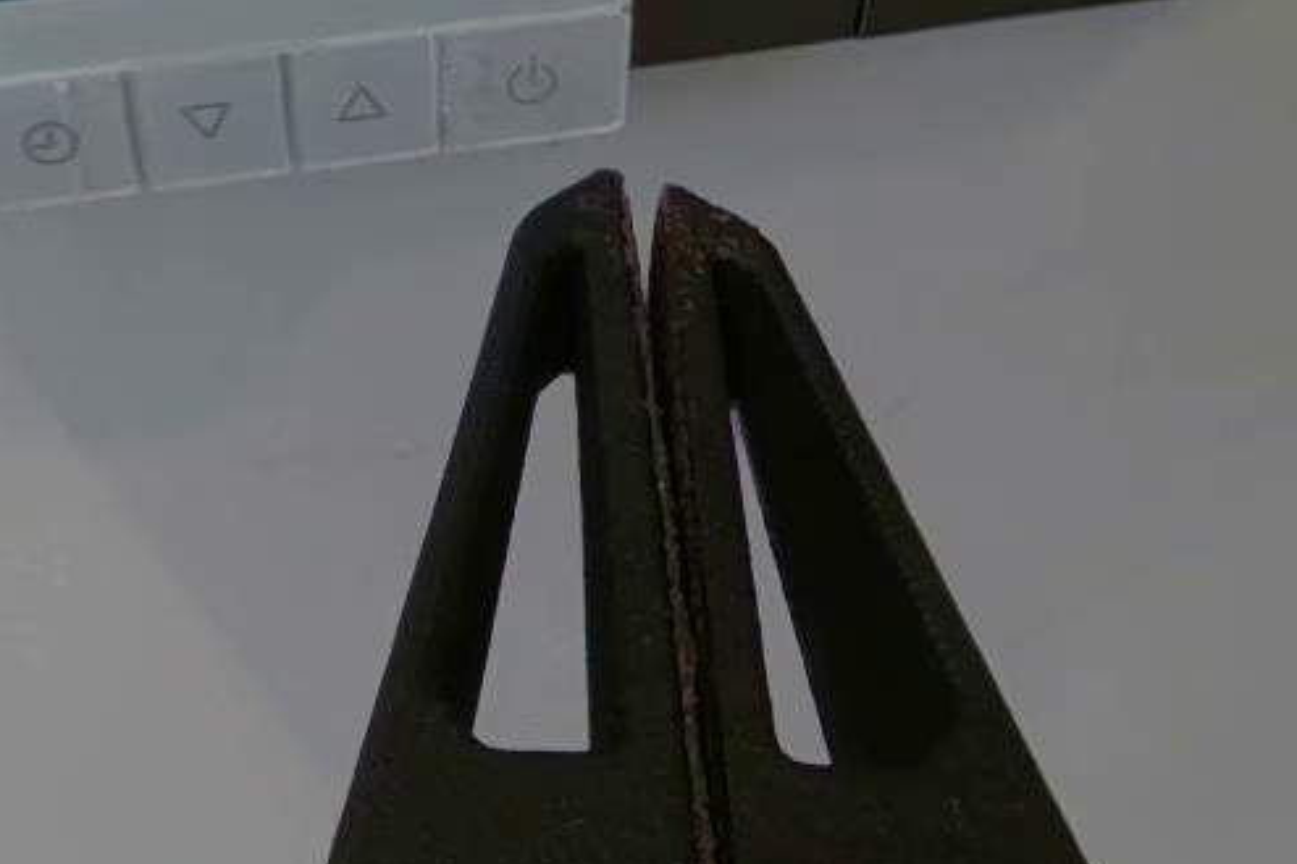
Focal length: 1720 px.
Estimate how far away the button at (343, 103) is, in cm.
18.7
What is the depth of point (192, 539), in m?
0.231
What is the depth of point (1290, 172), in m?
0.244
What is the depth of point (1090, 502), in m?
0.281
